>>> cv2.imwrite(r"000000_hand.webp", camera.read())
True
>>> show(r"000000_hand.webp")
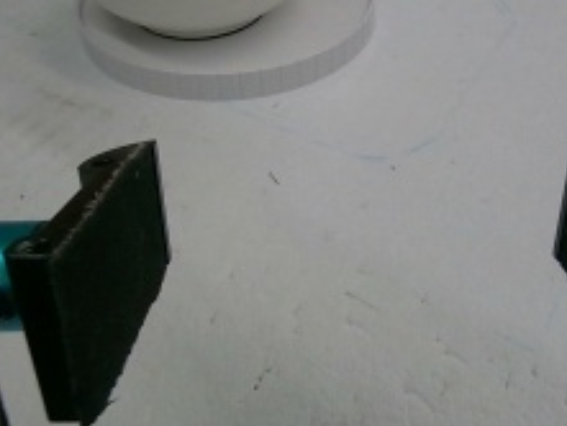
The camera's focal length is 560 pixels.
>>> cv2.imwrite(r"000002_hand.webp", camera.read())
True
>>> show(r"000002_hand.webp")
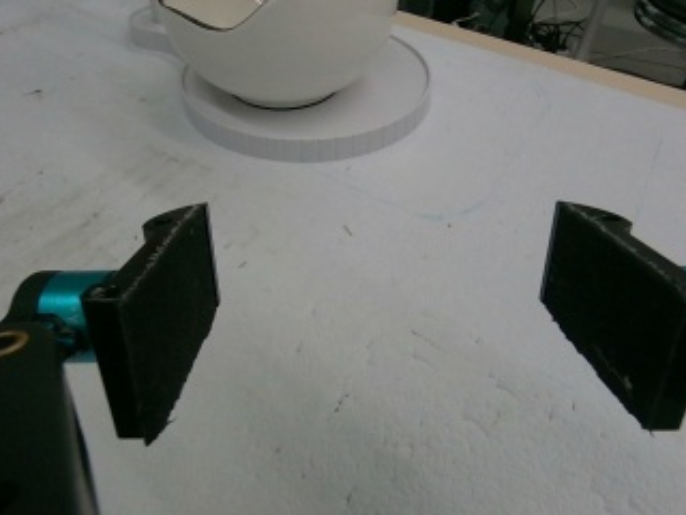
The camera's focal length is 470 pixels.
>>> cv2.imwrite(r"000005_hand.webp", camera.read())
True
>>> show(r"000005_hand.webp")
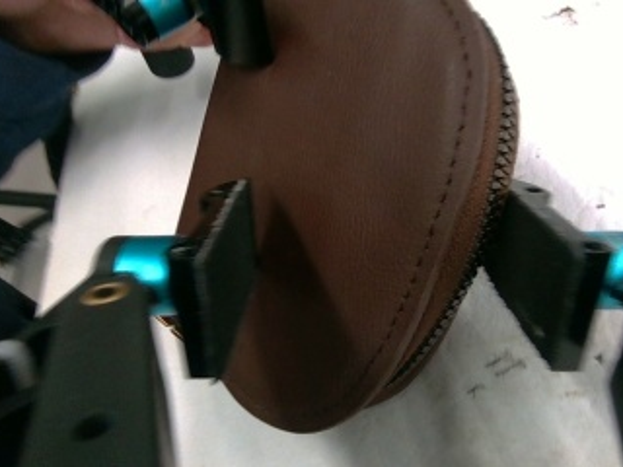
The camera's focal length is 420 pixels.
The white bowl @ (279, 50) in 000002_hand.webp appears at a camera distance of 0.230 metres.
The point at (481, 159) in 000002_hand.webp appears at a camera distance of 0.273 metres.
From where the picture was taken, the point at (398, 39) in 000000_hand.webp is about 0.306 metres away.
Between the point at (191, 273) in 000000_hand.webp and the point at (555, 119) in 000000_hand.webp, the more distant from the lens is the point at (555, 119) in 000000_hand.webp.
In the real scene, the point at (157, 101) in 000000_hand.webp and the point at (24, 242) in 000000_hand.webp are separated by 0.209 metres, point to point.
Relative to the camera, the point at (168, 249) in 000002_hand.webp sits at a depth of 0.088 metres.
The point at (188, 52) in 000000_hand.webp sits 0.279 metres from the camera.
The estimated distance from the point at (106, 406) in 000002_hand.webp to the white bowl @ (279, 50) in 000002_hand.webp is 0.177 metres.
